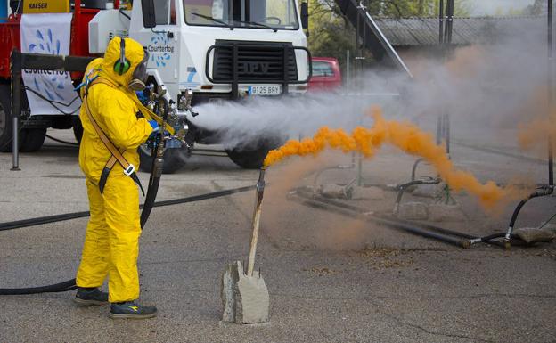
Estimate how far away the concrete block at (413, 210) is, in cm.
821.1
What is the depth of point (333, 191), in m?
9.359
